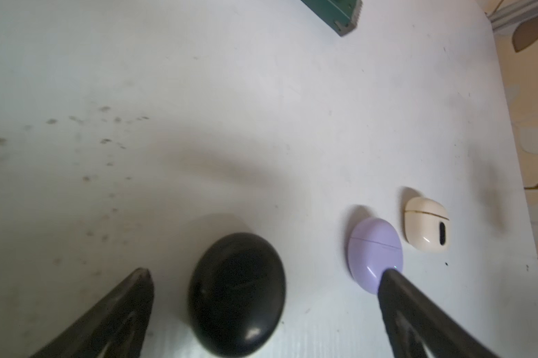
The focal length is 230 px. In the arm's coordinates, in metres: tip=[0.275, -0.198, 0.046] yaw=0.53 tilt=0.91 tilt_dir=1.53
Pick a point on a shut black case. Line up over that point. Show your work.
Shut black case: at (237, 295)
Going straight down, the gripper lands at: (251, 275)
Error right in the image ≈ -0.007 m
Error up in the image ≈ -0.008 m
Image right, in the arm's axes = (cos(yaw), sin(yaw)) = (cos(0.53), sin(0.53)) = (0.863, 0.506)
Image up, in the arm's axes = (-sin(yaw), cos(yaw)) = (-0.506, 0.863)
Move = error right * image right + error up * image up = -0.007 * (0.863, 0.506) + (-0.008) * (-0.506, 0.863) = (-0.002, -0.010) m
Goal = tip + move = (0.275, -0.198) + (-0.002, -0.010) = (0.273, -0.208) m
Length of the move = sqrt((-0.002)^2 + (-0.010)^2) = 0.010 m
Lined up before the move (within 0.02 m)? 0.010 < 0.02, so yes
